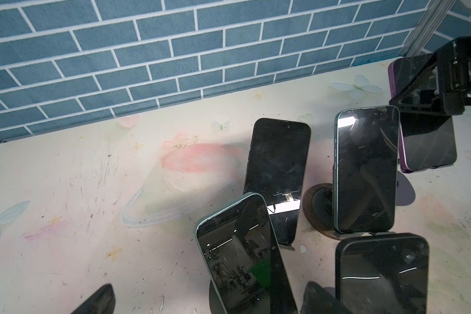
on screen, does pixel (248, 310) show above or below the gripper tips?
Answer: below
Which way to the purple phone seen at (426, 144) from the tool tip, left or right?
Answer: right
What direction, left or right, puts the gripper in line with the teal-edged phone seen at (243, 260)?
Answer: right
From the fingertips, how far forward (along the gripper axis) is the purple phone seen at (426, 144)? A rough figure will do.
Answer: approximately 185 mm
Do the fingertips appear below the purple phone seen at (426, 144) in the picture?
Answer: yes
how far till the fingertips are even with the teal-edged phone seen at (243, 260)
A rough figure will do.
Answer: approximately 65 mm
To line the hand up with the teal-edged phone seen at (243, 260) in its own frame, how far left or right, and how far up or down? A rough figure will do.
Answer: right 35 mm, then down 52 mm
